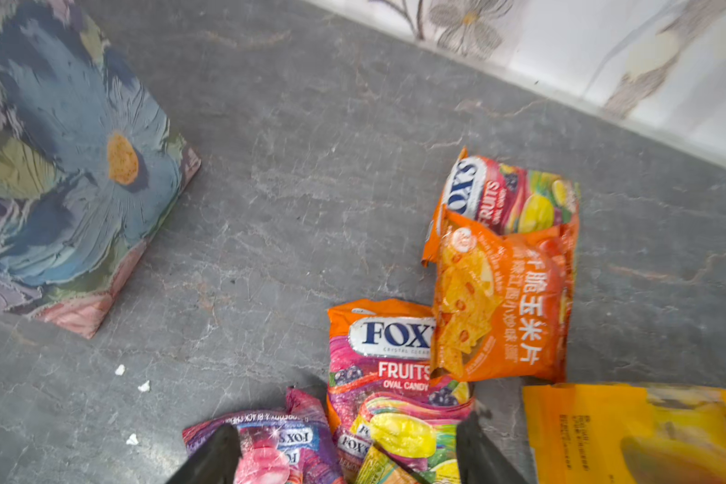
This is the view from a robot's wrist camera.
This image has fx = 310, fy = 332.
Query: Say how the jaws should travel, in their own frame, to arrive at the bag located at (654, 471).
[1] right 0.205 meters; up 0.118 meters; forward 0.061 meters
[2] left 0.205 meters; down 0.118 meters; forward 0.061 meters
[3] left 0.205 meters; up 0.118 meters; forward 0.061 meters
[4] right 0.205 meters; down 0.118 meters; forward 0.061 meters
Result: [4]
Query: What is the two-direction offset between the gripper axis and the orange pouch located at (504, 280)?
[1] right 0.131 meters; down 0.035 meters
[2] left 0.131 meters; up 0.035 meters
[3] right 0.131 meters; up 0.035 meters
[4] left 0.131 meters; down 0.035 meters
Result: [1]
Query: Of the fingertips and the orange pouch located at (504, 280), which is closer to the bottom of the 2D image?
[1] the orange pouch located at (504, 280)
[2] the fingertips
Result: [2]
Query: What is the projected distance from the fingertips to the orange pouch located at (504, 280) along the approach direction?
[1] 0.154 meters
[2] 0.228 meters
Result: [1]
